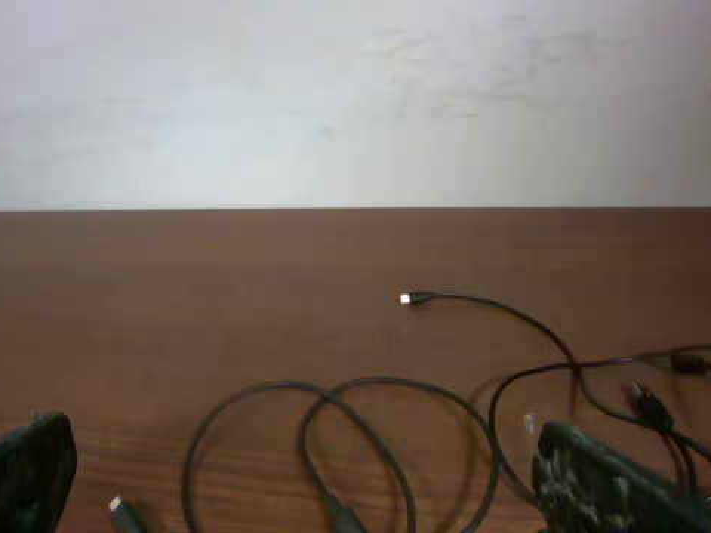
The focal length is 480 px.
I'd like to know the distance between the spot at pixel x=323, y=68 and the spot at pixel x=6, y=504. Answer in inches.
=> 21.8 inches or so.
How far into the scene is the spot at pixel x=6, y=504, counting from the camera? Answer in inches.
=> Roughly 2.7 inches.
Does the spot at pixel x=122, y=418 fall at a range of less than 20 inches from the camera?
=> yes
